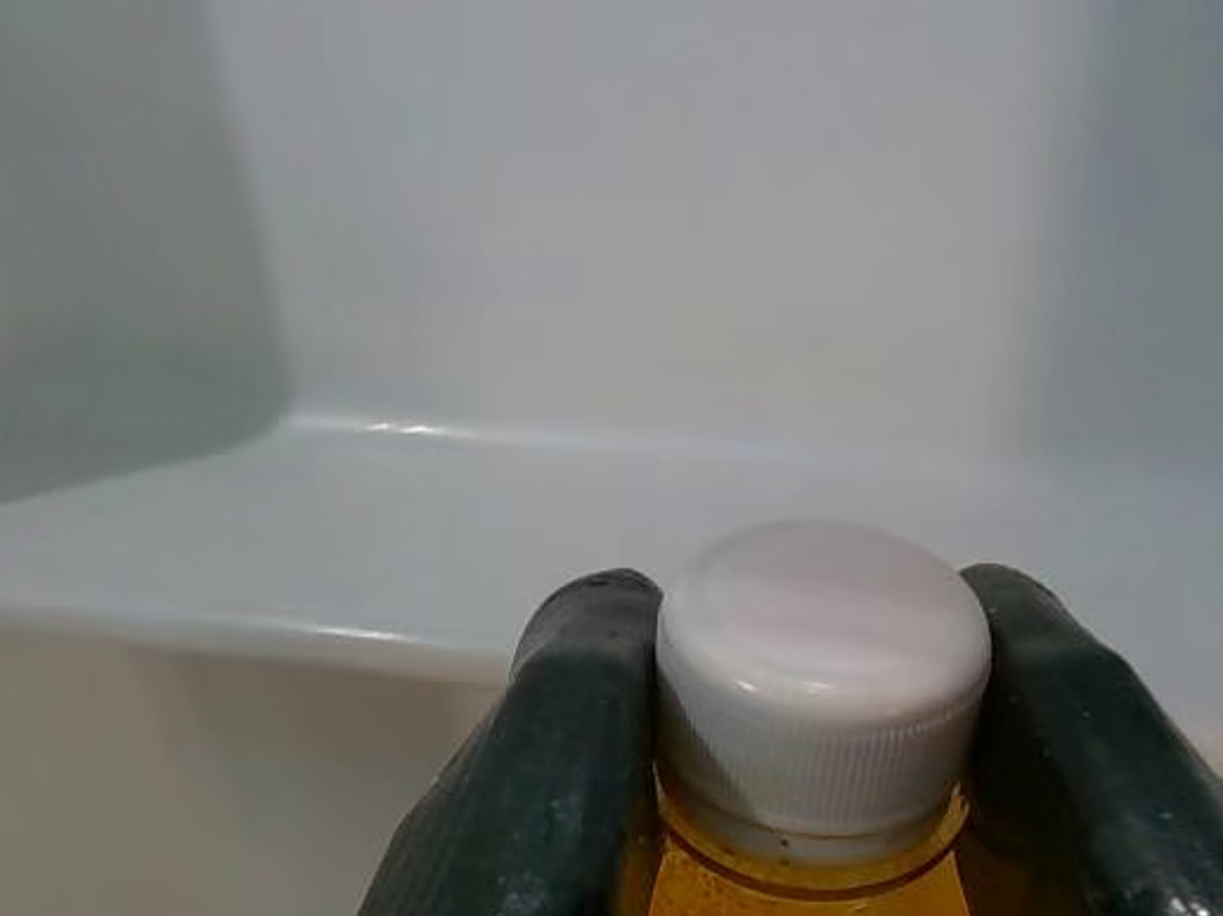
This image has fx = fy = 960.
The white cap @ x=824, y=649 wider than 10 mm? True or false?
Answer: true
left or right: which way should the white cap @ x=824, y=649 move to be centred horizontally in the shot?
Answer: left
